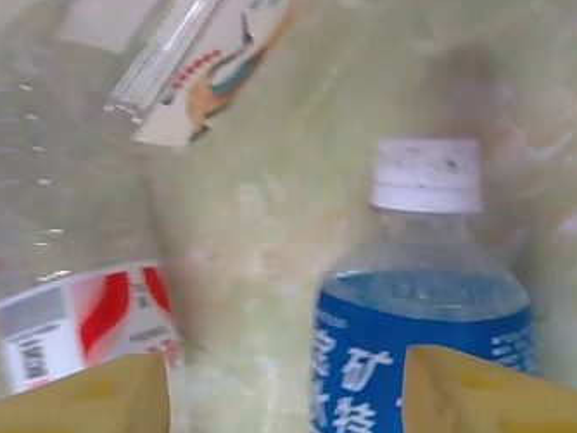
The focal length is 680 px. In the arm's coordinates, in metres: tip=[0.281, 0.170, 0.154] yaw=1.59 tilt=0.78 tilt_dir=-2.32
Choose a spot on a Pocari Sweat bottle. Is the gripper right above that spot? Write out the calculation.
Pocari Sweat bottle: at (418, 283)
Going straight down, the gripper lands at: (552, 259)
Gap right in the image ≈ -0.022 m
Gap up in the image ≈ -0.002 m
Image right, in the arm's axes = (cos(yaw), sin(yaw)) = (cos(1.59), sin(1.59)) = (-0.019, 1.000)
Image up, in the arm's axes = (-sin(yaw), cos(yaw)) = (-1.000, -0.019)
Move = gap right × image right + gap up × image up = -0.022 × (-0.019, 1.000) + (-0.002) × (-1.000, -0.019) = (0.002, -0.022) m
Target = tip + move = (0.281, 0.170) + (0.002, -0.022) = (0.283, 0.148) m
Length of the move = √(0.002² + (-0.022)²) = 0.022 m
Lined up (within 0.02 m)? 0.022 ≥ 0.02, so no
